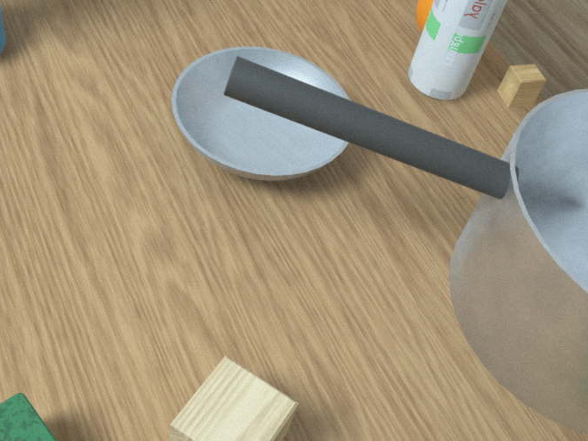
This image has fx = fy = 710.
Distance to the spot at pixel (149,137) exceeds distance to the spot at pixel (577,304) by how much? Answer in a sentence.
=> The distance from the camera to the spot at pixel (149,137) exceeds that to the spot at pixel (577,304) by 16.2 centimetres.
Distance to the spot at pixel (570,28) exceeds distance to the block at (521,85) by how much? Answer in a sentence.
=> The distance from the camera to the spot at pixel (570,28) exceeds that to the block at (521,85) by 39.0 centimetres.
Distance to the bowl at (248,124) exceeds distance to the spot at pixel (463,316) by how much? Answer in a sentence.
=> The distance from the camera to the bowl at (248,124) exceeds that to the spot at pixel (463,316) by 8.4 centimetres.
Distance to the spot at pixel (131,34) exceeds distance to the spot at pixel (409,145) by how much? Answer in a sentence.
=> The distance from the camera to the spot at pixel (131,34) exceeds that to the spot at pixel (409,145) by 20.4 centimetres.
Say the depth of the spot at pixel (3,433). Answer in a sentence.
=> Seen from the camera, the spot at pixel (3,433) lies at a depth of 34.5 centimetres.
In three-dimensional space, how far apart are the block at (521,85) and the bowl at (248,124)? Answer in a sentence.
=> The vector from the block at (521,85) to the bowl at (248,124) has a length of 23.8 centimetres.
